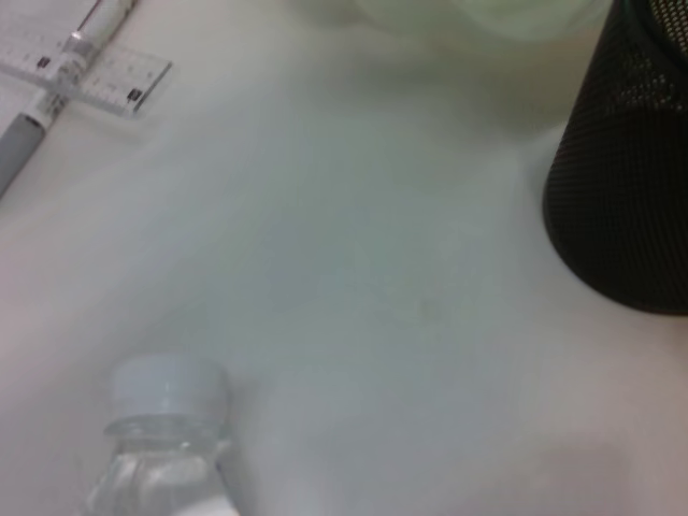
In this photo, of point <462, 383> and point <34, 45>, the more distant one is point <34, 45>.
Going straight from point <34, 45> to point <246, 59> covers 89 mm.
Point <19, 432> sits 217 mm from the camera.
